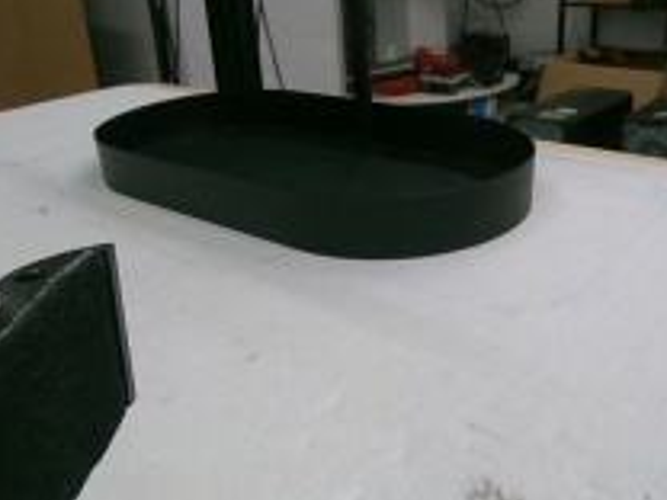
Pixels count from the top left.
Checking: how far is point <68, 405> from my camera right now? 0.08 metres
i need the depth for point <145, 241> 0.36 metres
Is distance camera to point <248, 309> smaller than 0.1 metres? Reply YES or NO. NO
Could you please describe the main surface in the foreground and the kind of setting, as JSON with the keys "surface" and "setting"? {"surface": "white, slightly marked tabletop", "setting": "indoor workshop or lab-like room"}
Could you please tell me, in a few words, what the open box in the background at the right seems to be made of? Brown cardboard, it seems.
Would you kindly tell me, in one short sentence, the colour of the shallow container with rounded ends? The shallow container is black.
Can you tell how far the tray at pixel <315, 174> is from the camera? 0.43 metres
